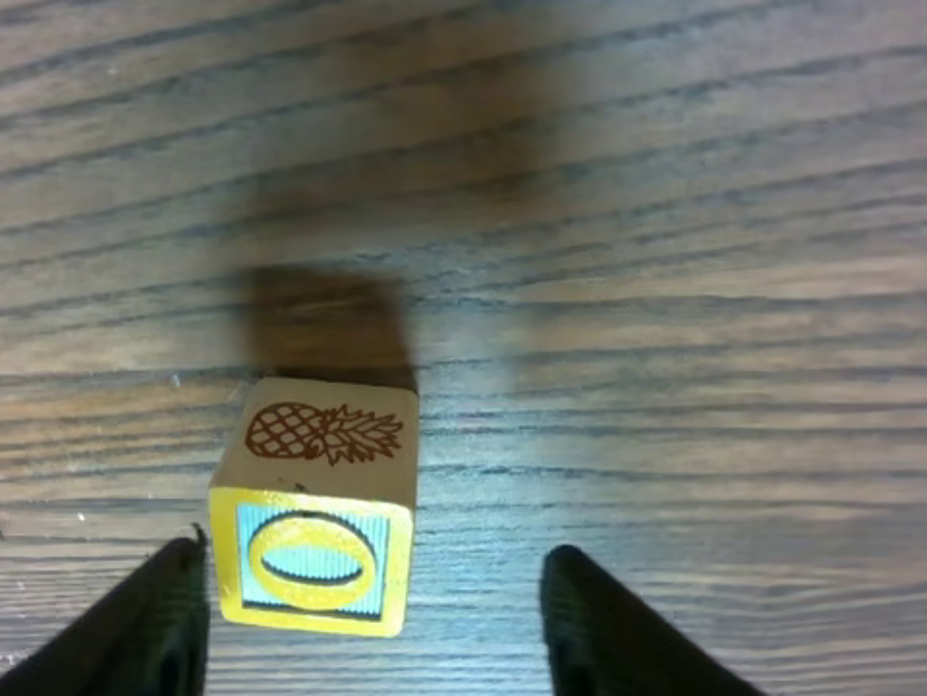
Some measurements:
How wide is the letter cube @ (x=311, y=499) where the fingers would close on it? Roughly is fine. 31 mm
Where along the depth axis is the letter cube @ (x=311, y=499), counting from the camera? Roughly is fine. 93 mm
